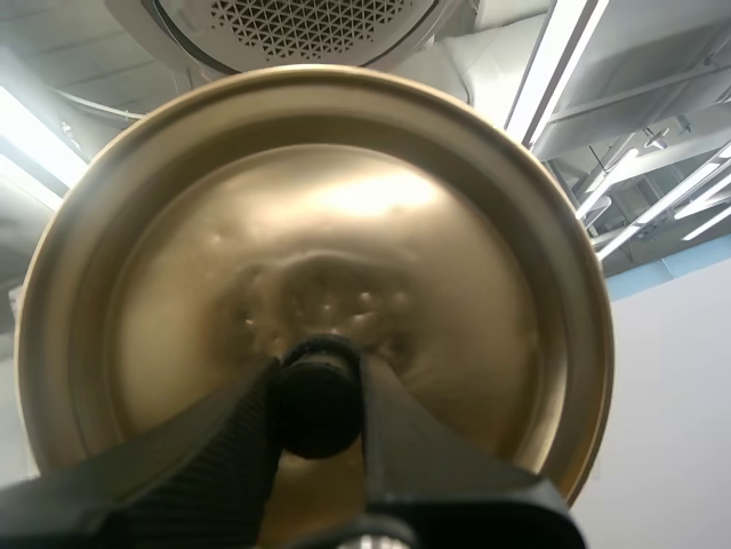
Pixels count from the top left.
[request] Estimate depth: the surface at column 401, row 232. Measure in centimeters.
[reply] About 14cm from the camera.
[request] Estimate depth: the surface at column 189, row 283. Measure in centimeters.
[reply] About 14cm from the camera.
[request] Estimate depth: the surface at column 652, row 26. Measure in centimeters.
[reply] About 211cm from the camera.
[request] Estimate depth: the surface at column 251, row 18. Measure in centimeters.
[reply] About 110cm from the camera.
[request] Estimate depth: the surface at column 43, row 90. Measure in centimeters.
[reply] About 205cm from the camera.
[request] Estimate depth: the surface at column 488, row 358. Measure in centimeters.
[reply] About 15cm from the camera.
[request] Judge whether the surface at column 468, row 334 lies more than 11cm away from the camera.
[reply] yes
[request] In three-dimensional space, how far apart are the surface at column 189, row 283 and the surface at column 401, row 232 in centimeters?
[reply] roughly 7cm
